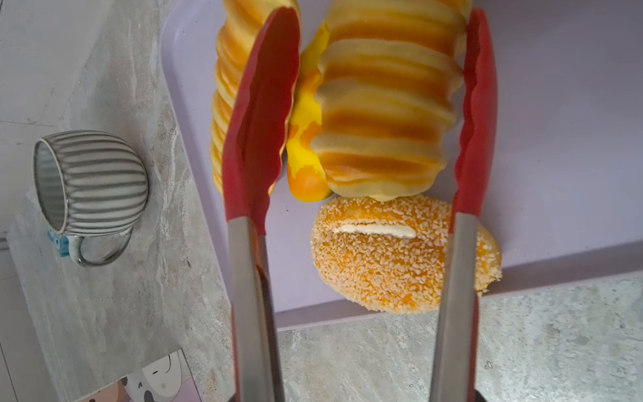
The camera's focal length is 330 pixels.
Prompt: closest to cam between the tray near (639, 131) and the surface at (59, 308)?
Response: Should be the tray near (639, 131).

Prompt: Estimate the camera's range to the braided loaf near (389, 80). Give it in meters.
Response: I'd say 0.137 meters.

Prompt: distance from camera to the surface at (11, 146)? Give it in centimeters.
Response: About 56.2 centimeters from the camera.

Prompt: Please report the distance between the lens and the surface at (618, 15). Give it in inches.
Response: Depth: 5.3 inches.

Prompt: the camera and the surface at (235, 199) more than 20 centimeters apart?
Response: no

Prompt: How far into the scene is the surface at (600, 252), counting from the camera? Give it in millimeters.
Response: The camera is 144 millimeters from the surface at (600, 252).

